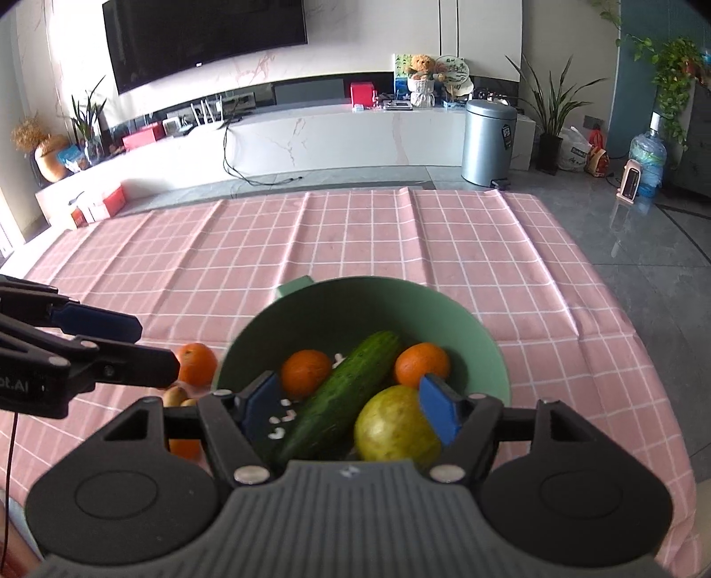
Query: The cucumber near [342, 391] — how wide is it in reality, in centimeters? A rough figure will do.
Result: Somewhere near 3 centimeters.
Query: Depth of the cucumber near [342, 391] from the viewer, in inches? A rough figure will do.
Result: Approximately 9 inches.
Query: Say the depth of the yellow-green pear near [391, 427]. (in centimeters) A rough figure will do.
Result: That's 20 centimeters.
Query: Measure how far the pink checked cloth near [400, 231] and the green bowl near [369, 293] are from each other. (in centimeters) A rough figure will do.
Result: About 22 centimeters, straight-line.
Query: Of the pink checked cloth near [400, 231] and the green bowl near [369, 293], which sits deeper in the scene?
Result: The pink checked cloth is further away.
